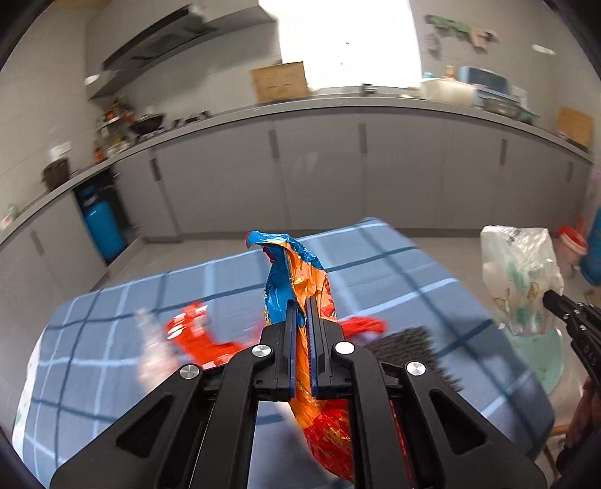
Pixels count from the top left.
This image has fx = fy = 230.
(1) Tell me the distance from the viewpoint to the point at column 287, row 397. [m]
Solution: The depth of the point at column 287, row 397 is 0.065 metres.
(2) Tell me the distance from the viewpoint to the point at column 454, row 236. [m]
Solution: The depth of the point at column 454, row 236 is 1.169 metres.
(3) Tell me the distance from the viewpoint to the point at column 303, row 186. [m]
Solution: The depth of the point at column 303, row 186 is 1.178 metres.
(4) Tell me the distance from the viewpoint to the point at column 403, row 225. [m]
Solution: The depth of the point at column 403, row 225 is 1.205 metres.
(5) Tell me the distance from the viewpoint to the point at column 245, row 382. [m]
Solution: The depth of the point at column 245, row 382 is 0.061 metres.
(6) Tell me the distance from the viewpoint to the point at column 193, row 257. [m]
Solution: The depth of the point at column 193, row 257 is 1.393 metres.
